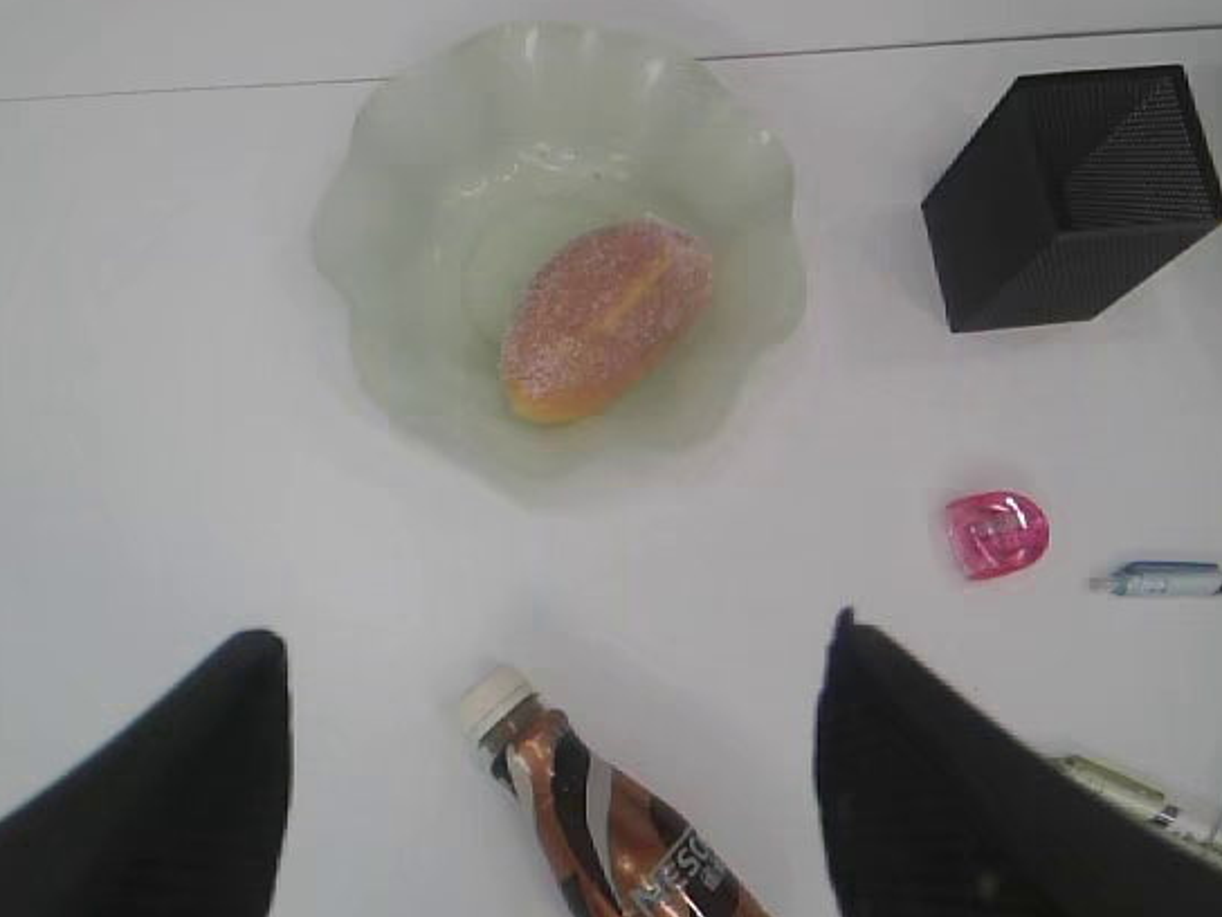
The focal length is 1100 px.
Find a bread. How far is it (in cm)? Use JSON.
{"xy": [605, 311], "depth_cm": 46.8}
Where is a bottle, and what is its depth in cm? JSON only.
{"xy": [650, 891], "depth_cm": 40.7}
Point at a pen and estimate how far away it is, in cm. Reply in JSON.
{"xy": [1144, 576], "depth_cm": 49.5}
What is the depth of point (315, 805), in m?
0.466
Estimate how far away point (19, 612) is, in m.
0.486
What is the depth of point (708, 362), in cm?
49.5
